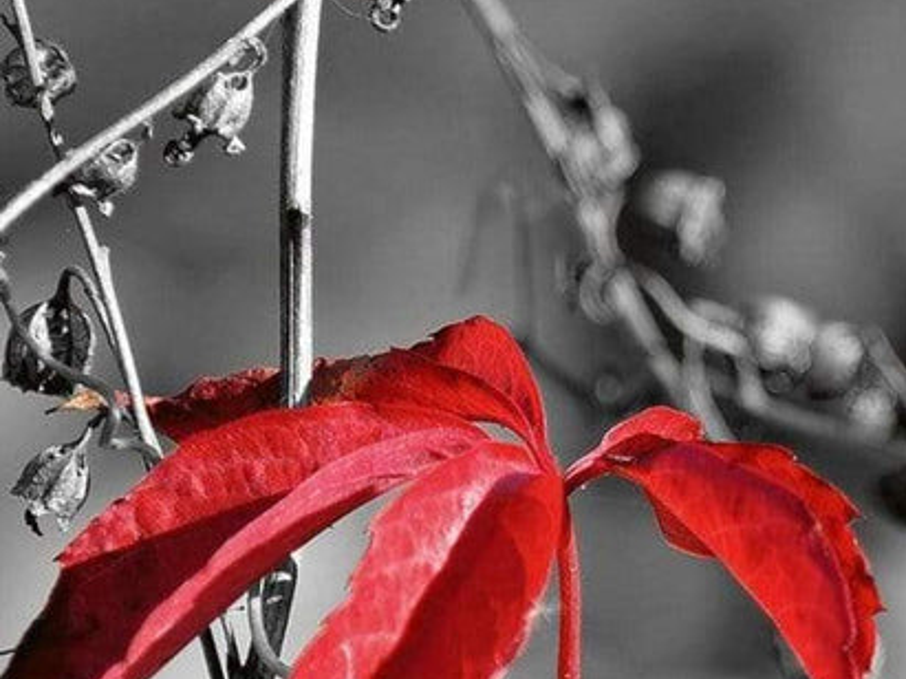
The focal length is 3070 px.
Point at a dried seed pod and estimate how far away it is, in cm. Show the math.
Position in the image: (219, 106)
Edge pixels: (177, 164), (263, 45)
Apparent span = √((263 − 177)² + (164 − 45)²) = 147 px
Actual span ≈ 1.7 cm
Depth = focal length × actual span / apparent span = 3070 × 1.7 / 147 = 35.5 cm
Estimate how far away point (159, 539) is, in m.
0.336
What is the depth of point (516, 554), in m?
0.325
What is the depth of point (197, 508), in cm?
33.7
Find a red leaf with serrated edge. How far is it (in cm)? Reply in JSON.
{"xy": [397, 658], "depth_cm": 31.0}
